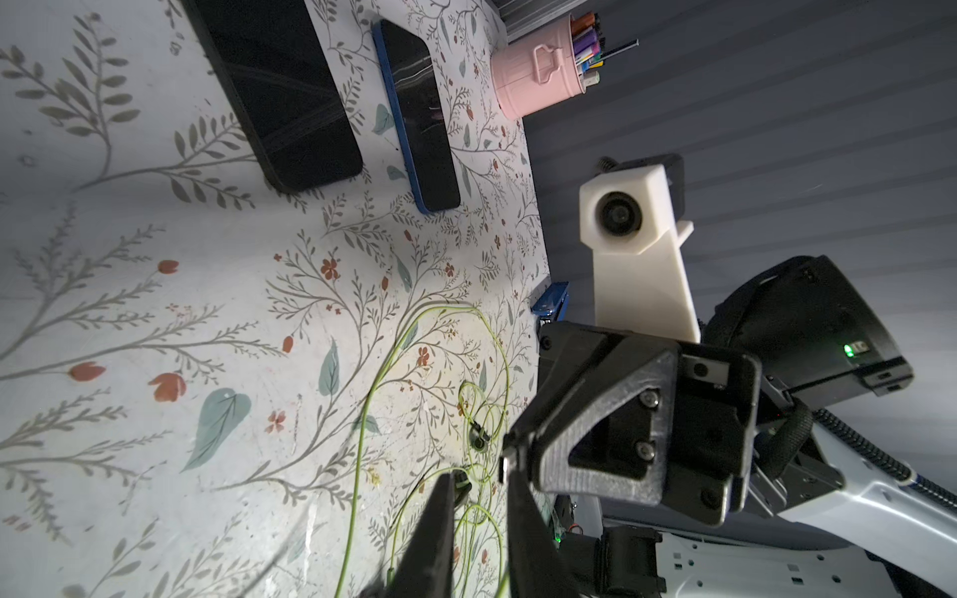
### Checking: how far is the black phone near (275,93) from my camera right now? In m, please.
~0.188 m

### Checking: how far is the blue-rimmed phone near (419,118) from my camera right now? In m, please.
~0.302 m

### What's the sideways correction so the jaws line up with the black phone near (275,93)? In m, please.
0.114 m left

